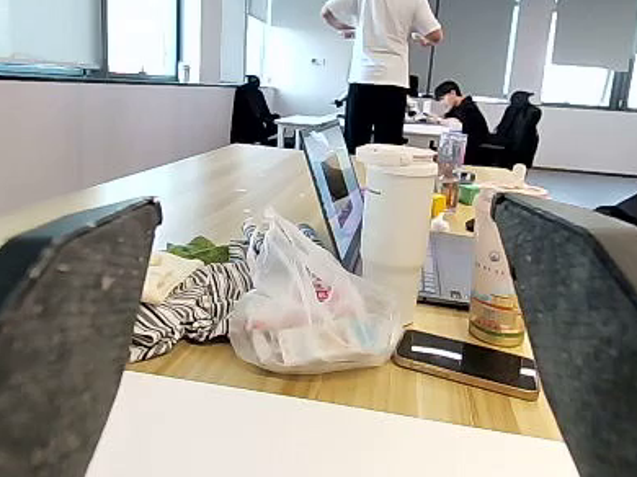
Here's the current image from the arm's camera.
**distance camera the point at (177,288)
Use centimeters.**
59

**distance camera the point at (74,430)
Use centimeters.**
7

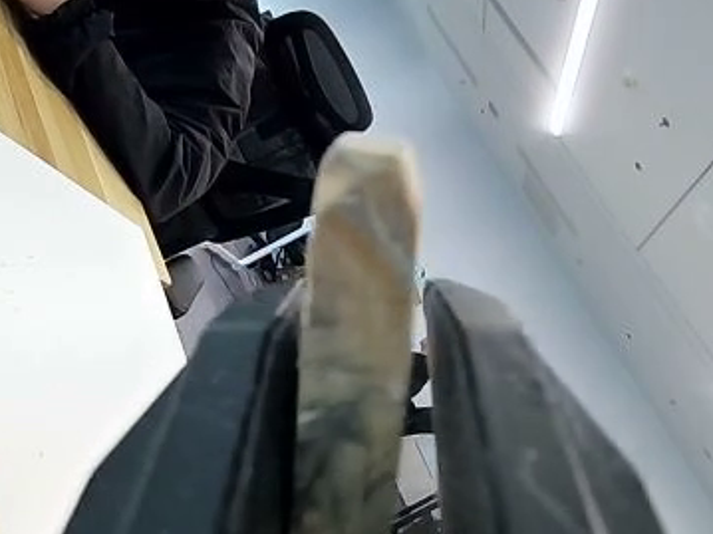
**distance camera the point at (372,274)
Use centimeters.**
7

**distance camera the point at (386,255)
Use centimeters.**
7

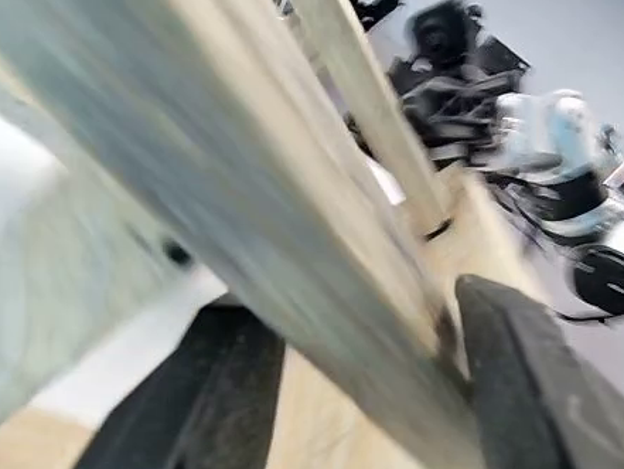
**distance camera the point at (361,281)
Use centimeters.**
7

**distance camera the point at (176,349)
Use centimeters.**
7

